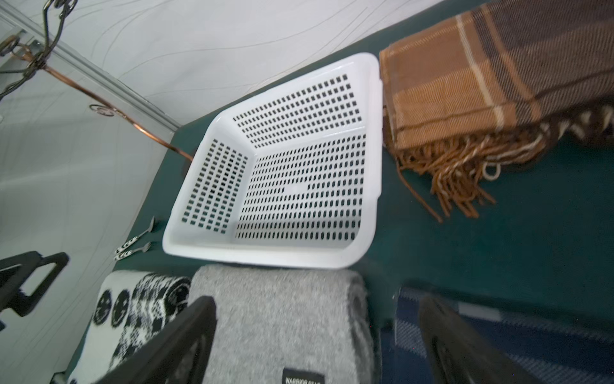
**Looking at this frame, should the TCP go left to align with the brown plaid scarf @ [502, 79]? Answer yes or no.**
no

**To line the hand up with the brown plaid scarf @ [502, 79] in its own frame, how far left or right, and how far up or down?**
23.0 cm right; 8.4 cm up

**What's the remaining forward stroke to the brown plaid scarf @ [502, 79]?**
22.3 cm

